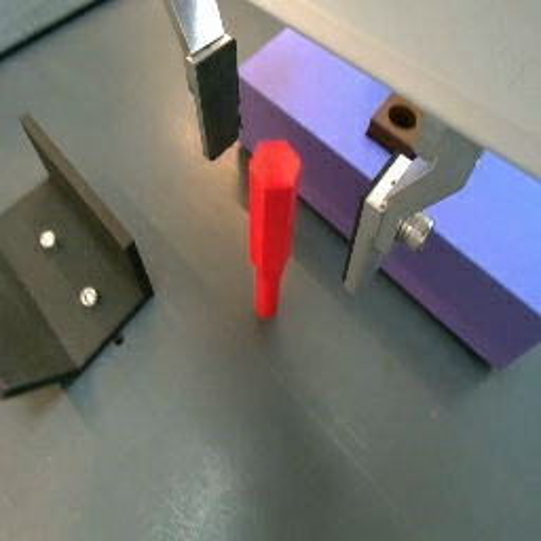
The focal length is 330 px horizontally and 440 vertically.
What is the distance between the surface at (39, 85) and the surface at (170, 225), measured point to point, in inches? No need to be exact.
around 7 inches
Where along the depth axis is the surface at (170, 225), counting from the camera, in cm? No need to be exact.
around 25 centimetres
